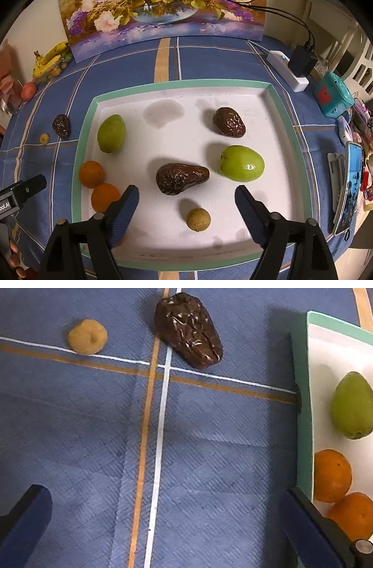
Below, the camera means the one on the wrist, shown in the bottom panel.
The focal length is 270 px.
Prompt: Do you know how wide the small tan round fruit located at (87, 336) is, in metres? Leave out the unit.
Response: 0.026

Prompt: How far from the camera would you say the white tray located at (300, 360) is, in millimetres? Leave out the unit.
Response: 184

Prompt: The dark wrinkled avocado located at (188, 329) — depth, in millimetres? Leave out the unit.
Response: 169

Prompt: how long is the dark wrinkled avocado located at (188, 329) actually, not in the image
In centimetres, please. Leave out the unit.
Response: 5.4

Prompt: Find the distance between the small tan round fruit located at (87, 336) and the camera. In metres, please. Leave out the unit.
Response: 0.170

